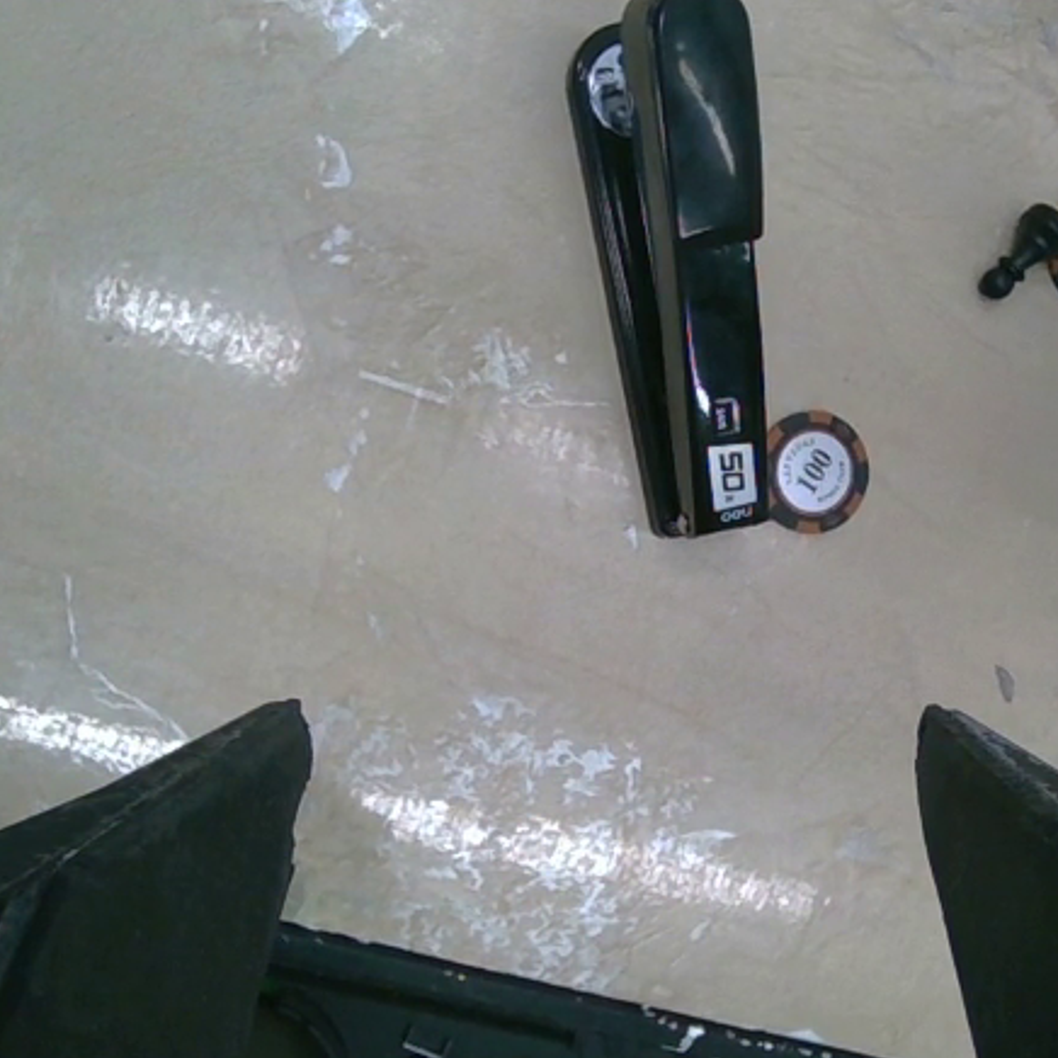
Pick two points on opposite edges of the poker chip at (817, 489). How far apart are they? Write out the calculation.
True size ≈ 3.9 cm
Edges: (817, 411), (817, 532)
Size in pixels = 532 − 411 = 121 px
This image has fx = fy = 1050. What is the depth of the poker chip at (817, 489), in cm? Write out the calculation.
Distance from the camera = focal length × true size / size in pixels = 1050 × 3.9 / 121 = 33.8 cm
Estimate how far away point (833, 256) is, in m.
0.338
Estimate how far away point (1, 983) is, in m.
0.077
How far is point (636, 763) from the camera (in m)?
0.334
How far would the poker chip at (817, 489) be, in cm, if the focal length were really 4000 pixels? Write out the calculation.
Distance from the camera = focal length × true size / size in pixels = 4000 × 3.9 / 121 = 128.9 cm
